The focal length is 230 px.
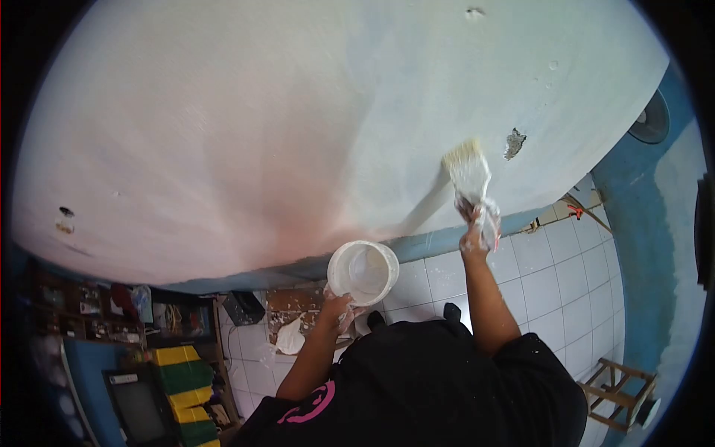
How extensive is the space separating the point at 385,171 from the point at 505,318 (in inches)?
13.56

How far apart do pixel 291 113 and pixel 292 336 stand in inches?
34.03

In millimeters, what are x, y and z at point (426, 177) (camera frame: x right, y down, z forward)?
(124, -106, 426)

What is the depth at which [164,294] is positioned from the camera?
1124 millimetres

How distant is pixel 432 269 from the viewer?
132.3cm

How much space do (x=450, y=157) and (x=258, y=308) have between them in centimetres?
155.2

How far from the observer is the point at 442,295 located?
1250 millimetres

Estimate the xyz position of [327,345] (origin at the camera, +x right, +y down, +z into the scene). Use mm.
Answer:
(-71, 225, 413)

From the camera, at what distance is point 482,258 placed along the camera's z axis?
367 millimetres

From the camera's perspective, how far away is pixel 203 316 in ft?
4.610

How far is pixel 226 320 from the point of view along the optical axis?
5.259 ft

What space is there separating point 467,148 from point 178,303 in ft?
6.167

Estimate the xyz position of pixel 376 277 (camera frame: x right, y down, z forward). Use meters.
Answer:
(0.040, 0.129, 0.643)

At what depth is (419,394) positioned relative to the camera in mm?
1276

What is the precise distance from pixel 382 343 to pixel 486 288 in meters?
1.033

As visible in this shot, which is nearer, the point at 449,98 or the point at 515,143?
the point at 449,98

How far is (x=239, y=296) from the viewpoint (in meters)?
1.373

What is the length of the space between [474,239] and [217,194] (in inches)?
17.01

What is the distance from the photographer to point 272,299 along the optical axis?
951 millimetres
